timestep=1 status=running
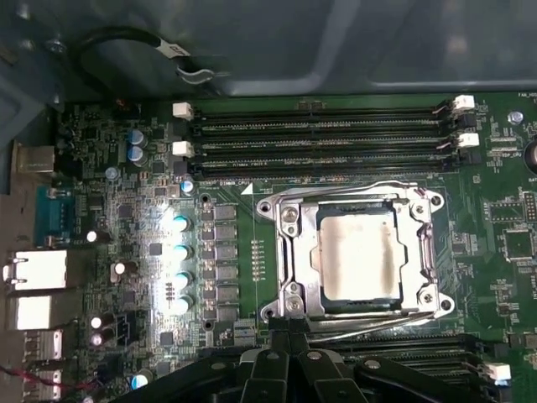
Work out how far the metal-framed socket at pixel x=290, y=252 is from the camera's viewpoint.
About 0.175 m

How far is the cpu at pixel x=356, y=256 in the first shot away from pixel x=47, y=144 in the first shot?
About 0.174 m

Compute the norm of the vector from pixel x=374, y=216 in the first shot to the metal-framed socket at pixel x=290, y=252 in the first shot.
About 0.048 m

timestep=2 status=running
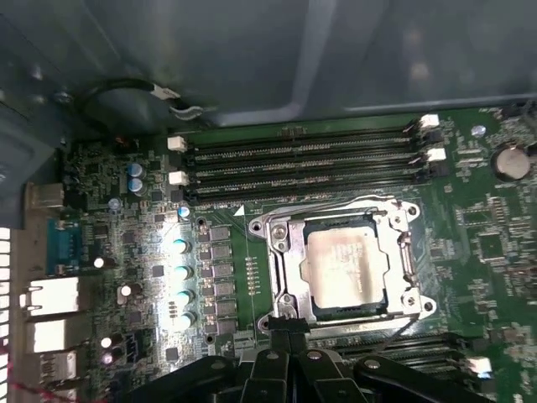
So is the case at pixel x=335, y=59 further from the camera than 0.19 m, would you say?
Nope

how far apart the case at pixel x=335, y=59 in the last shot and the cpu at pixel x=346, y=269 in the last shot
About 0.110 m

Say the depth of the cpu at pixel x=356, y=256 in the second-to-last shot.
About 0.173 m

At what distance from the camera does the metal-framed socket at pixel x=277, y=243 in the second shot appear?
About 0.193 m

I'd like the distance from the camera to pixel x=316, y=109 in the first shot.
About 0.187 m

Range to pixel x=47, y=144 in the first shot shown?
About 0.175 m

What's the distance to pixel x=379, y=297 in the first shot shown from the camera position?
About 0.171 m

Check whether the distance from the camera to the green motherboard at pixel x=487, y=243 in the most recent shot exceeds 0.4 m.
Nope

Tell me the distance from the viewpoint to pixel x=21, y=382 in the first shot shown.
About 0.151 m

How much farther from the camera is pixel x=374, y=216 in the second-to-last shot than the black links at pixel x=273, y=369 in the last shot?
0.074 m

